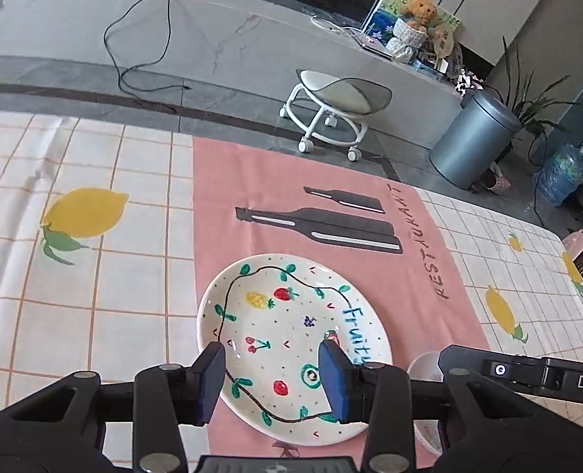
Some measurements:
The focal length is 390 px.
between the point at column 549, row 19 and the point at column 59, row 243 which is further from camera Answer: The point at column 549, row 19.
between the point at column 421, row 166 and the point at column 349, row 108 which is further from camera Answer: The point at column 421, row 166.
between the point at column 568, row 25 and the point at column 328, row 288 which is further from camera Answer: The point at column 568, row 25.
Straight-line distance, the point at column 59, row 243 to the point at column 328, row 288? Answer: 0.20 metres.
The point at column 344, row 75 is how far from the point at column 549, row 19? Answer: 1.26 metres.
